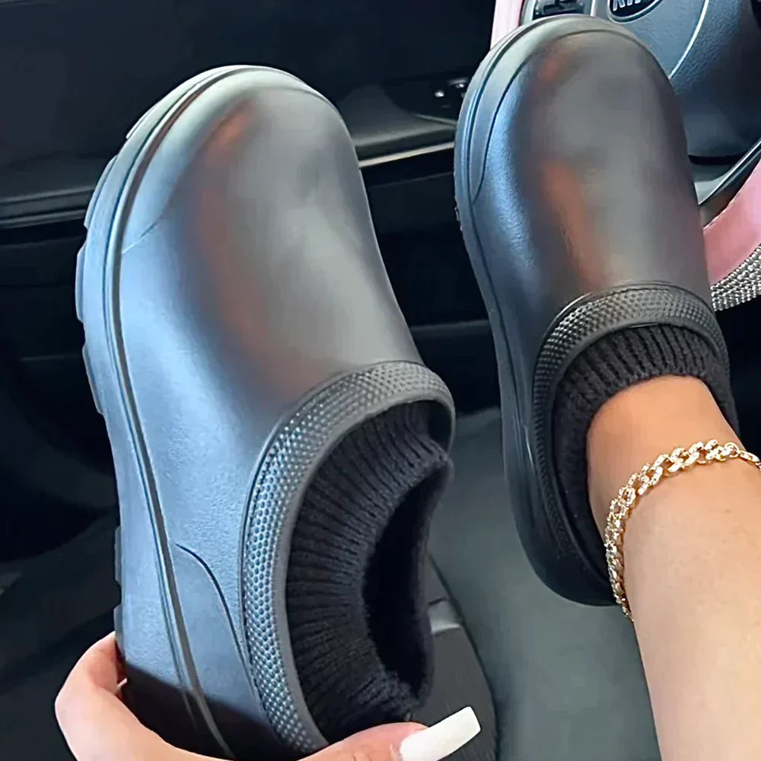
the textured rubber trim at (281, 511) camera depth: 22.3 inches.
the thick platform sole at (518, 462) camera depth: 27.6 inches.
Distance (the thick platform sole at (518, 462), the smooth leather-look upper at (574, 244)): 3.8 inches.
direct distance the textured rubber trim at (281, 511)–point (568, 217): 8.3 inches.
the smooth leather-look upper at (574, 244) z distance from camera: 27.3 inches.
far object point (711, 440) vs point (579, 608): Point (579, 608).
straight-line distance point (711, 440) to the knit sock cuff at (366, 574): 5.5 inches.
